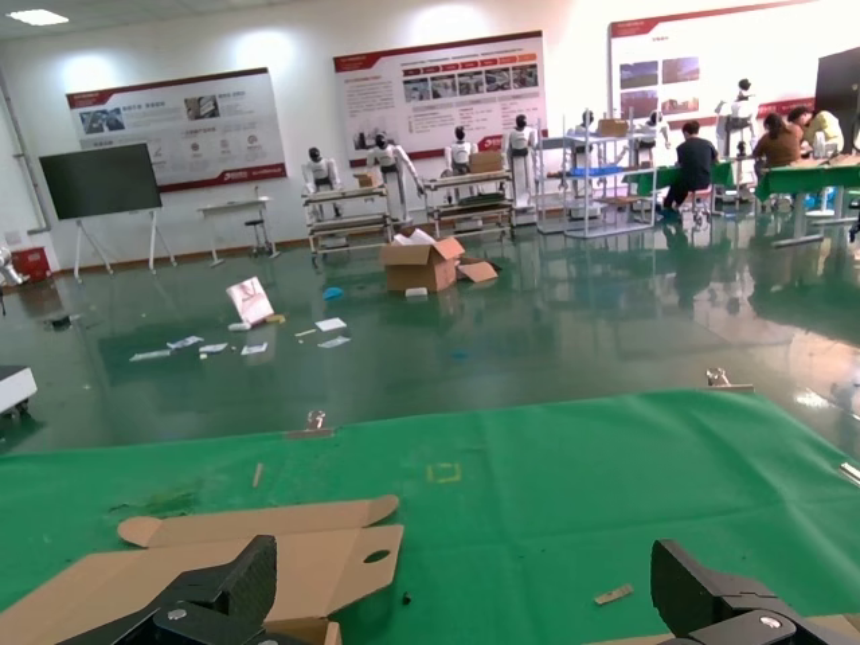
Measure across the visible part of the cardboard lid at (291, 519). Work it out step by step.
True size ≈ 30.0 cm
Edge pixels: (120, 534), (394, 511)
Apparent size = √((394 - 120)² + (534 - 511)²) = 275 px
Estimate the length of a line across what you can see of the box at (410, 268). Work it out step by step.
True size ≈ 58.8 cm
Edge pixels: (386, 271), (455, 263)
Apparent size = √((455 - 386)² + (271 - 263)²) = 69 px
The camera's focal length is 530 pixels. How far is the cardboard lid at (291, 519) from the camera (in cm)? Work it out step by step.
Distance = focal length × true size / apparent size = 530 × 30.0 / 275 = 57.8 cm
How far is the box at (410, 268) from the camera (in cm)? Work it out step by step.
Distance = focal length × true size / apparent size = 530 × 58.8 / 69 = 451.7 cm
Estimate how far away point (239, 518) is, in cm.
58.1
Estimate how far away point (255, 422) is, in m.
2.680
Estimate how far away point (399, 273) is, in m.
4.423
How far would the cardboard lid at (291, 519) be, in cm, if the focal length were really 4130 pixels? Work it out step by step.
Distance = focal length × true size / apparent size = 4130 × 30.0 / 275 = 450.5 cm
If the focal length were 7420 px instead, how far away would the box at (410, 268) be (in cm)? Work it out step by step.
Distance = focal length × true size / apparent size = 7420 × 58.8 / 69 = 6323.1 cm
